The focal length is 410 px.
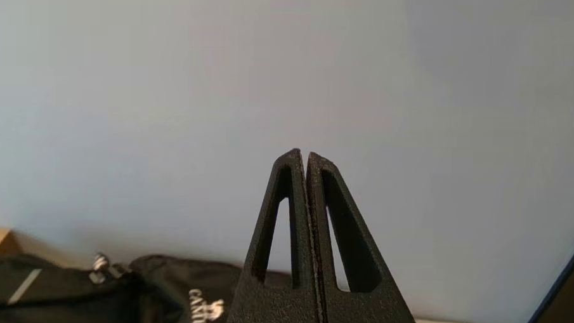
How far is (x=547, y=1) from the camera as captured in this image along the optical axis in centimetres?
48.2

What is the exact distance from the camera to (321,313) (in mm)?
77

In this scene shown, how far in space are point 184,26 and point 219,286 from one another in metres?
0.418

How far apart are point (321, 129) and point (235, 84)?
0.136 metres

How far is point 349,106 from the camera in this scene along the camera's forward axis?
1.866ft

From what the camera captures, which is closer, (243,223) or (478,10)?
(478,10)

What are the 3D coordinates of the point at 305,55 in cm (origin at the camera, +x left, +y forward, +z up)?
(-2.3, 53.2, 13.4)

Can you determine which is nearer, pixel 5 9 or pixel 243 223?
pixel 5 9

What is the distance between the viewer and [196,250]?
75.0 cm

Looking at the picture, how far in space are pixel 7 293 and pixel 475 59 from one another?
691 millimetres

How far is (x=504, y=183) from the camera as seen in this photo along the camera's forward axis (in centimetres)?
62.7

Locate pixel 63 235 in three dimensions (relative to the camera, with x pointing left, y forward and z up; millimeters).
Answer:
(419, 748, -139)

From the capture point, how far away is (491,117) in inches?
22.29

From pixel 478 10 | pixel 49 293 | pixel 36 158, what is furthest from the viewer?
pixel 36 158

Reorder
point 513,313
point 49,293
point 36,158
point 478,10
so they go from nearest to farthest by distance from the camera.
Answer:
point 478,10
point 49,293
point 36,158
point 513,313

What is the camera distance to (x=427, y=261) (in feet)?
2.385

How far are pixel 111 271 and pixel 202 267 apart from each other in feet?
0.501

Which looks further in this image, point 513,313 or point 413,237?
point 513,313

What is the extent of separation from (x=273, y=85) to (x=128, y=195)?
1.049 ft

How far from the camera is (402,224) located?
681 mm

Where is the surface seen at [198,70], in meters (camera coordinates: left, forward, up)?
(0.119, 0.550, 0.121)

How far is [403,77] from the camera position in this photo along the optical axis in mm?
541

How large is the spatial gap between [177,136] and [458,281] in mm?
559
